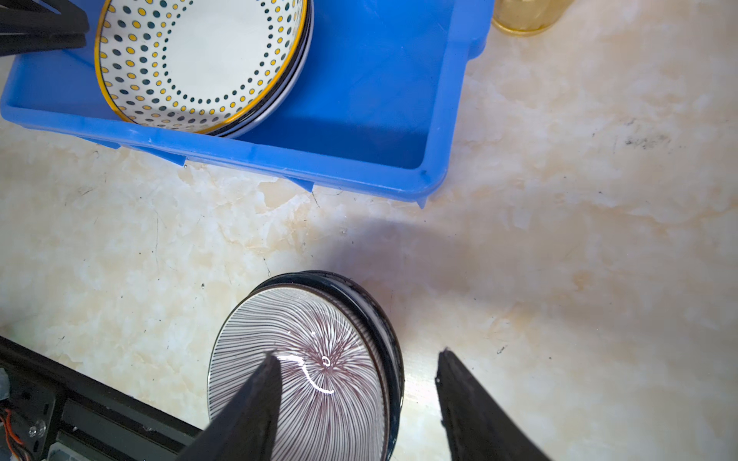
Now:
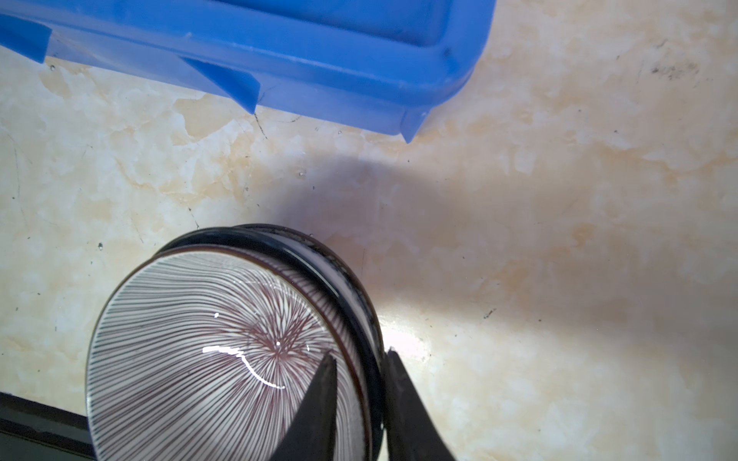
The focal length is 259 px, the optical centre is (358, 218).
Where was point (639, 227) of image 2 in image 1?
[636, 273]
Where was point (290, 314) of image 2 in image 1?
[335, 337]
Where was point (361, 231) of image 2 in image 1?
[389, 276]
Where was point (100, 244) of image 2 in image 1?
[203, 285]
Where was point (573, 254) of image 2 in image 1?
[575, 297]
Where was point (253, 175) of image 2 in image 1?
[309, 234]
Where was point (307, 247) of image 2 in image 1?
[348, 287]
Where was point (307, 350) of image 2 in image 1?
[347, 366]
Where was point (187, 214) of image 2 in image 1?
[262, 263]
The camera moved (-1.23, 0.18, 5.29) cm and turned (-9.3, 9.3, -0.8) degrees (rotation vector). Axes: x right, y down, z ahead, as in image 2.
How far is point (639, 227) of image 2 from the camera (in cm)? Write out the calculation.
In image 1: (636, 273)
Lens distortion: small
Corrected for the turn = (636, 273) rotated by (9.3, -9.3, 0.8) degrees = (554, 229)
Disparity in x = 554 - 639 = -85 px
Pixels from centre = 554 - 358 = 196 px
Depth = (focal length * move right - pixels from centre * move ahead) / disparity = (259 * (-1.23) - 196 * 5.29) / (-85) = (-318.57 - 1036.84) / (-85) = -1355.41 / (-85) = 15.9 cm
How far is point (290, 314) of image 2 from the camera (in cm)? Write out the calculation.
In image 1: (335, 337)
Lens distortion: small, but non-square pixels can throw off triangulation
Depth: about 12.6 cm
